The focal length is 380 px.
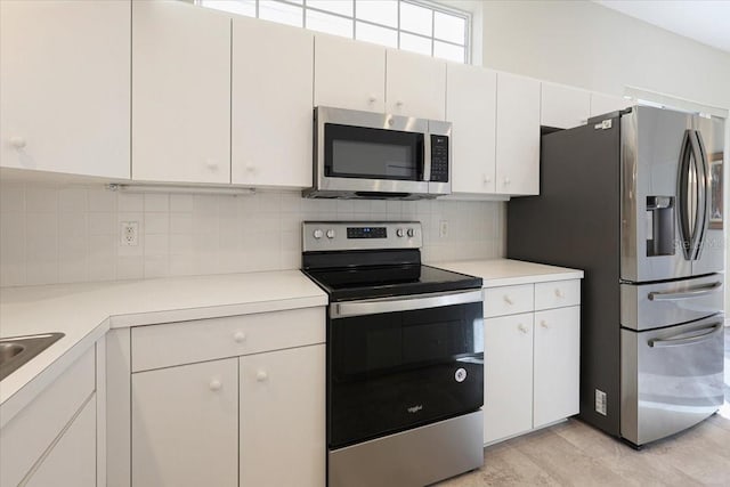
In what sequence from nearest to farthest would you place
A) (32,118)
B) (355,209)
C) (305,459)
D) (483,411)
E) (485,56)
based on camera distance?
(32,118) < (305,459) < (483,411) < (355,209) < (485,56)

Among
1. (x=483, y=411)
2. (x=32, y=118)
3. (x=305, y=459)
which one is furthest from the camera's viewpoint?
(x=483, y=411)

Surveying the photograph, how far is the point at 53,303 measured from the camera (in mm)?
1311

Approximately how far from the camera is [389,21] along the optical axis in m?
2.52

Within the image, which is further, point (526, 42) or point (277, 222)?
point (526, 42)

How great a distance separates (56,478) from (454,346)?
1392 millimetres

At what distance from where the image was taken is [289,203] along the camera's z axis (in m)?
2.06

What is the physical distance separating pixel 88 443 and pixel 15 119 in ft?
3.16

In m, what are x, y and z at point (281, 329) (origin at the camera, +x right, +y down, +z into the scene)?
(-0.31, 0.32, 1.41)

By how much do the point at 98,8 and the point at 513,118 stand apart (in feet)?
6.80

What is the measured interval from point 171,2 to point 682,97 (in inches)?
179

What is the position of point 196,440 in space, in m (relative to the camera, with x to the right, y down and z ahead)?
(-0.58, 0.68, 1.30)

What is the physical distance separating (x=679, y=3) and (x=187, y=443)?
4.57 metres

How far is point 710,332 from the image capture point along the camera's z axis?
2178 millimetres

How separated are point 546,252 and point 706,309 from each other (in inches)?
35.7

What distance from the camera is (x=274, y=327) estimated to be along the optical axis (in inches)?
55.2

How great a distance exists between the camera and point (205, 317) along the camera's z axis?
1288 mm

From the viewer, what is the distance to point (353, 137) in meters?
1.80

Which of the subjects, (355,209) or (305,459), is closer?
(305,459)

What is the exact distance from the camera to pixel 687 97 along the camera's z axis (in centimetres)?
379

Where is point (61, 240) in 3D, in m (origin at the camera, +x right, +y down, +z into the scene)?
(-1.32, -0.01, 1.64)

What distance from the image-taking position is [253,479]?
4.57ft

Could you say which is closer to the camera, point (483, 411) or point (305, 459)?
point (305, 459)
